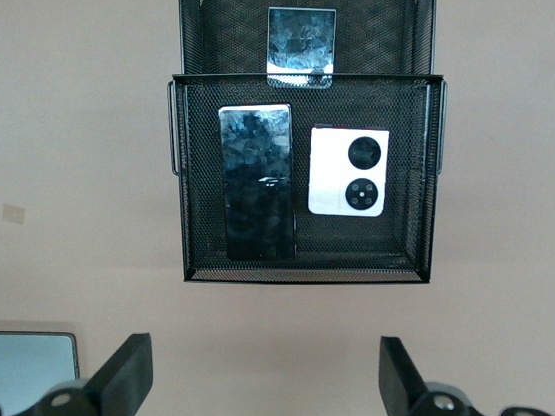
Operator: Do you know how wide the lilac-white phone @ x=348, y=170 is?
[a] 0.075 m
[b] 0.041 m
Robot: a
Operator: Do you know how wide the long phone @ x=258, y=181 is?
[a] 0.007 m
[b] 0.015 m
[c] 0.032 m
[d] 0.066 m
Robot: d
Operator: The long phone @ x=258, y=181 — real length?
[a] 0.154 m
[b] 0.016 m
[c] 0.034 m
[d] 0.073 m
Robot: a
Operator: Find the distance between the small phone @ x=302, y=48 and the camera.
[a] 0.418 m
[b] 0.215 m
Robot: a
